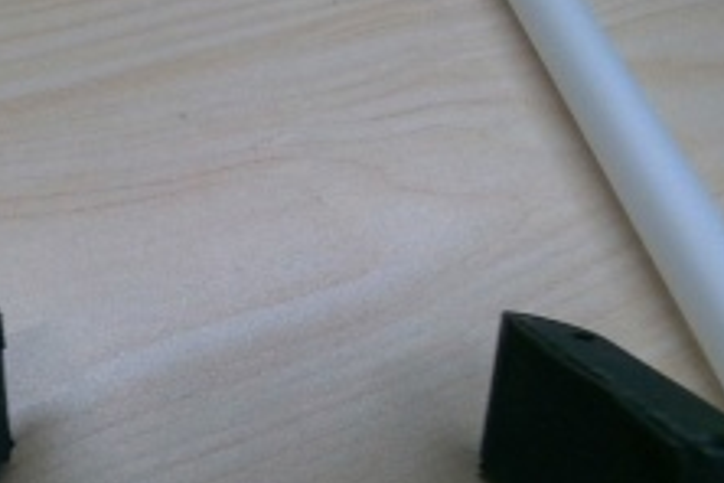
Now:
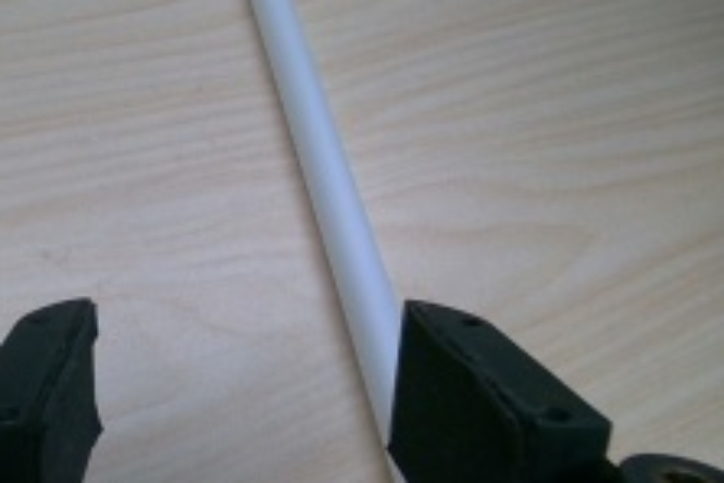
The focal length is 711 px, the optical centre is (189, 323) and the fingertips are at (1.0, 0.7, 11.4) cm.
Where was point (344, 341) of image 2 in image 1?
[598, 193]
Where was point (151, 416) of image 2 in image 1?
[339, 295]
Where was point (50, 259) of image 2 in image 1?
[190, 120]
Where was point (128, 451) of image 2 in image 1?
[314, 341]
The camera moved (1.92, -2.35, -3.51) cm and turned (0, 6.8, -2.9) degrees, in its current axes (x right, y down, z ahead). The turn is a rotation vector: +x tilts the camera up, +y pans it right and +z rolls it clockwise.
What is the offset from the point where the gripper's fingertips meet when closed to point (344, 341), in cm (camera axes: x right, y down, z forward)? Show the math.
Same point in image 1: (598, 193)
Lens distortion: small
Without the rotation = (598, 193) rotated by (0, -6.8, 2.9) degrees = (498, 218)
Parallax in x = 498 - 344 = 154 px
Pixels from centre = 498 - 189 = 309 px
Depth = (focal length × move right - pixels from centre × move ahead) / parallax = (711 × 1.92 - 309 × (-3.51)) / 154 = (1365.12 - (-1084.59)) / 154 = 2449.71 / 154 = 15.9 cm
Right of the camera = (x - centre x) × depth / focal length = (344 - 189) × 15.9 / 711 = 3.5 cm
Down from the camera = (y - centre y) × depth / focal length = (341 - 323) × 15.9 / 711 = 0.4 cm
From the fingertips = (right, down, depth) - fingertips = (3.5, 0.4, 15.9) - (1.0, 0.7, 11.4) = (2.5, -0.3, 4.5) cm
Would closing now pinch that exact spot? no
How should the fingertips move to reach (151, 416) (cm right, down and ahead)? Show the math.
Same point in image 1: (339, 295)
Lens distortion: small
Without the rotation = (339, 295) rotated by (0, -6.8, 2.9) degrees = (254, 301)
Parallax in y = 301 - 416 = -115 px
Pixels from centre = 301 - 323 = -22 px
Depth = (focal length × move down - pixels from centre × move ahead) / parallax = (711 × (-2.35) - (-22) × (-3.51)) / (-115) = (-1670.85 - 77.22) / (-115) = -1748.07 / (-115) = 15.2 cm
Right of the camera = (x - centre x) × depth / focal length = (151 - 189) × 15.2 / 711 = -0.8 cm
Down from the camera = (y - centre y) × depth / focal length = (416 - 323) × 15.2 / 711 = 2.0 cm
From the fingertips = (right, down, depth) - fingertips = (-0.8, 2.0, 15.2) - (1.0, 0.7, 11.4) = (-1.8, 1.3, 3.8) cm
Would closing now pinch that exact spot? no
